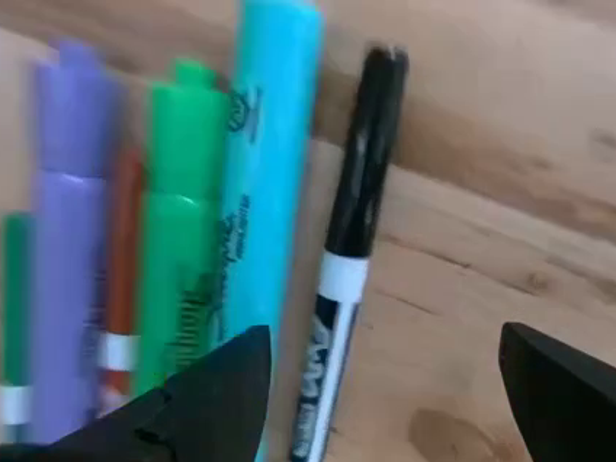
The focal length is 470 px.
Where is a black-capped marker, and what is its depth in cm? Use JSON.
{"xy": [337, 327], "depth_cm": 11.7}
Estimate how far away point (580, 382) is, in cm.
7.5
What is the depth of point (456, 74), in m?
0.11
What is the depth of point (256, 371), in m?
0.09
